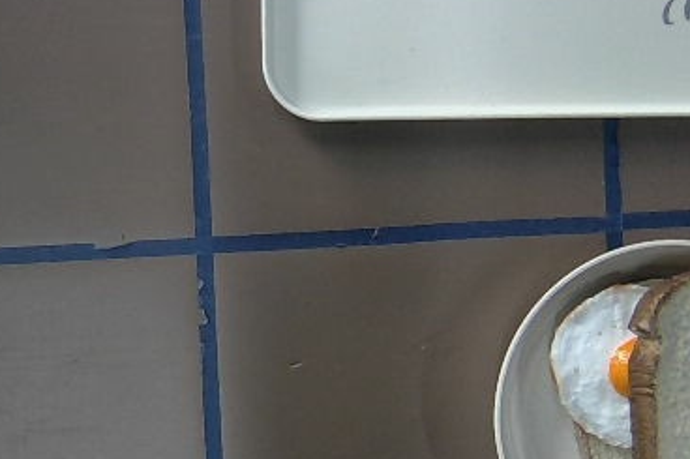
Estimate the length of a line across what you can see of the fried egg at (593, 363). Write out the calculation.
True size ~ 8.0 cm
Endpoints: (586, 431), (602, 292)
Size in the image = sqrt((602 - 586)**2 + (431 - 292)**2) = 140 px
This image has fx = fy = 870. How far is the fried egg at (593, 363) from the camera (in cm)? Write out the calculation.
Distance from the camera = focal length * true size / size in the image = 870 * 8.0 / 140 = 49.7 cm
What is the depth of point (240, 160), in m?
0.508
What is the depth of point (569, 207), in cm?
51.0
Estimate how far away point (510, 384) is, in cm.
50.2
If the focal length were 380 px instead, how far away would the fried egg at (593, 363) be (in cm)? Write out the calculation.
Distance from the camera = focal length * true size / size in the image = 380 * 8.0 / 140 = 21.7 cm
